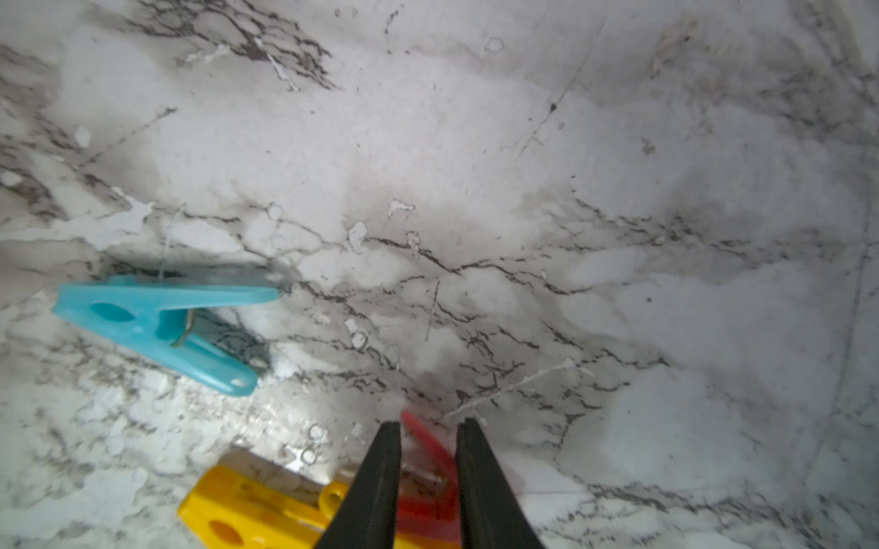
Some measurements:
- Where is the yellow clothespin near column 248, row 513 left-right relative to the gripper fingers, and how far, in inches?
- Left: 2.1 in.
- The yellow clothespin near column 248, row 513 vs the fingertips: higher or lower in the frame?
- Lower.
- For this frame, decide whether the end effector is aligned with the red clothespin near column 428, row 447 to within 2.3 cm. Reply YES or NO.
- YES.
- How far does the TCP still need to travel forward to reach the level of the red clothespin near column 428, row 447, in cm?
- 0.7 cm.
